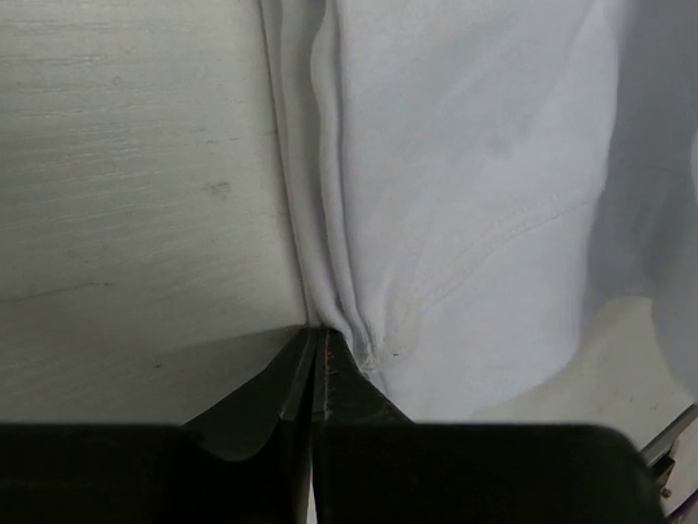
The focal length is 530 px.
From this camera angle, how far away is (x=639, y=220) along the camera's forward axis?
238 millimetres

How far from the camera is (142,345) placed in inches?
4.60

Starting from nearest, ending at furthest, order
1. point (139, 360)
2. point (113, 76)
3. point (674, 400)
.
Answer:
point (113, 76)
point (139, 360)
point (674, 400)

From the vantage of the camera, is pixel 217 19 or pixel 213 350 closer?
pixel 217 19

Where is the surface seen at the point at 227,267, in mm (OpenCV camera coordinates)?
(-28, 1, 123)

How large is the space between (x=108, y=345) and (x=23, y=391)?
18mm

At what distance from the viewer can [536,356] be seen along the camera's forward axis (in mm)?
230

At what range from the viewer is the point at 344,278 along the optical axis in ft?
0.46

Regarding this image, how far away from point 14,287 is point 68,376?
0.077ft

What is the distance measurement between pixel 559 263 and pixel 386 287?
0.10 metres

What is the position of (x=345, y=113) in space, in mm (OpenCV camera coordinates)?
(-1, -35, 125)

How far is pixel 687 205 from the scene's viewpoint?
0.742ft

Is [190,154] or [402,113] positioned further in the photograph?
[402,113]

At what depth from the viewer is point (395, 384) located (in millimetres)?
175

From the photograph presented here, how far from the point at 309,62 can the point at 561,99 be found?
0.339 feet

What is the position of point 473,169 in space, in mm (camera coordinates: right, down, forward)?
(38, -29, 165)

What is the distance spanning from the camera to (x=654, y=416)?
432 mm

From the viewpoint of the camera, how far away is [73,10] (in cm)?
8.6

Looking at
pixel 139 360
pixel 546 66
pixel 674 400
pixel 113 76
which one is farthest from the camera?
pixel 674 400

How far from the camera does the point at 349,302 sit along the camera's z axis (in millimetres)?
146

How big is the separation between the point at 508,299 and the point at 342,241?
0.09 meters

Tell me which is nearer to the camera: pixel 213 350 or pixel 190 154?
pixel 190 154

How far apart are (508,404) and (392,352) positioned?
10.5cm
